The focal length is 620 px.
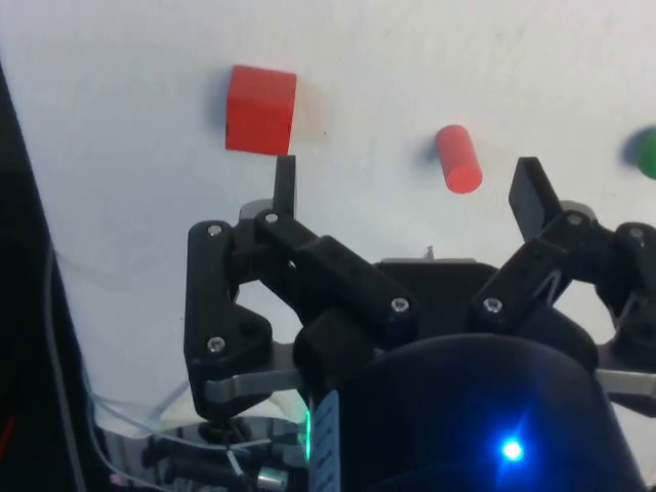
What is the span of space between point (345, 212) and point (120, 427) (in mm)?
461

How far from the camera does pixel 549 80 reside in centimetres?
50.6

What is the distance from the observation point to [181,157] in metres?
0.554

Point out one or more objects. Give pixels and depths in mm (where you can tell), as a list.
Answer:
- cube (261,109): 465 mm
- cylinder (458,158): 496 mm
- green ball (646,153)

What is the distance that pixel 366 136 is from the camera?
54.0 cm

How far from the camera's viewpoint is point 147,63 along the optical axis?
0.497 metres

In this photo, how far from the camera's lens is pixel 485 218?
600 millimetres

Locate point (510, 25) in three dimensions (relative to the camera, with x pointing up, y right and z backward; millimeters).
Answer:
(176, 137, -476)

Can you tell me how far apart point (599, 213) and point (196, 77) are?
1.277 feet

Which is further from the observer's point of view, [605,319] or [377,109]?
[605,319]

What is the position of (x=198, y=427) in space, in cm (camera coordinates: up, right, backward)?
(-22.7, -17.5, -83.0)

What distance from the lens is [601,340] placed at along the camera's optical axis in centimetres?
71.7

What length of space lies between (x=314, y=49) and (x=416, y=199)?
0.172 meters

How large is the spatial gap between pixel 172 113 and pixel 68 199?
0.468 ft

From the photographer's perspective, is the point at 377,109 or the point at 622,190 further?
the point at 622,190

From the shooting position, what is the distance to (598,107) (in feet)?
1.714

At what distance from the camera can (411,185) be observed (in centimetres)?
57.4
